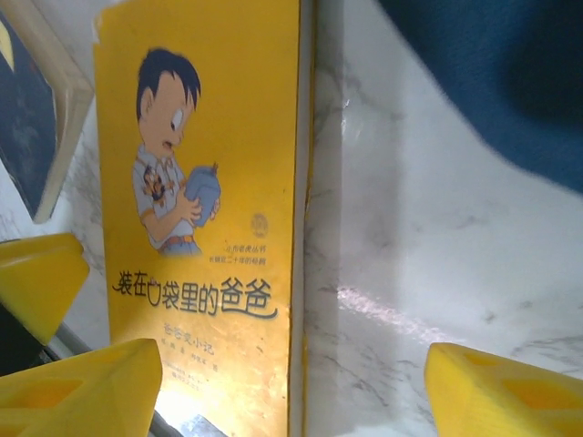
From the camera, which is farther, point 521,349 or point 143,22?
point 143,22

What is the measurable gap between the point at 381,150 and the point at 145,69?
0.414ft

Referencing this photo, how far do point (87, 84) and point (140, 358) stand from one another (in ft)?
0.704

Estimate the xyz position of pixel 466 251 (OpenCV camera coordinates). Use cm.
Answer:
(5.7, 1.0, 11.7)

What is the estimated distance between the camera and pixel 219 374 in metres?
0.172

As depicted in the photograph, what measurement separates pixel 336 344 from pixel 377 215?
2.28 inches

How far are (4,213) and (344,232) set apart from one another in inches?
14.49

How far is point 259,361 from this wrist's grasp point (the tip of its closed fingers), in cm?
6.7

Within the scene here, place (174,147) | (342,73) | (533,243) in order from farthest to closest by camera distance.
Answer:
(174,147), (342,73), (533,243)

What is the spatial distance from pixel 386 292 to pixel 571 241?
0.059 m

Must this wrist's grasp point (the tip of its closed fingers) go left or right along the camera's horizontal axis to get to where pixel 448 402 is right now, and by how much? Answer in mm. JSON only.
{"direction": "right", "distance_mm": 35}

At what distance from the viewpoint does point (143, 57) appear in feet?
0.579

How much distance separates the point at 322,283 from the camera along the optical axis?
15.0cm

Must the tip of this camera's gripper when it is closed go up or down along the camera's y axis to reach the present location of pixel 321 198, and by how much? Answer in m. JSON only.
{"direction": "up", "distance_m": 0.046}

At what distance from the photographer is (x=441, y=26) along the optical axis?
110 millimetres

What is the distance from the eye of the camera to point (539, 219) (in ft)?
0.342

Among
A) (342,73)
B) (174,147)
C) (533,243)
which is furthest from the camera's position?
(174,147)

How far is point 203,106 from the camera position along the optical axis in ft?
0.513

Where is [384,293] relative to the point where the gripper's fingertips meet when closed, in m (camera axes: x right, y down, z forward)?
(0.035, -0.009, 0.041)

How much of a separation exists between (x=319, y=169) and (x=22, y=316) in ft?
0.409

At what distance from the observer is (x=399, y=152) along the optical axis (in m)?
0.125

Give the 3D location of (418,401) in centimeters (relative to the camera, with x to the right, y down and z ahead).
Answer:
(4.7, 6.7, 13.2)

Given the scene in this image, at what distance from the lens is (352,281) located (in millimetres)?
142

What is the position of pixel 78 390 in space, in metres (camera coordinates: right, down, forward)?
(-0.039, 0.031, 0.066)

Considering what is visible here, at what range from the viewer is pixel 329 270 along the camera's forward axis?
5.79 inches

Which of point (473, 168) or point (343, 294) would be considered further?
point (343, 294)

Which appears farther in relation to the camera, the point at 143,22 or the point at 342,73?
the point at 143,22
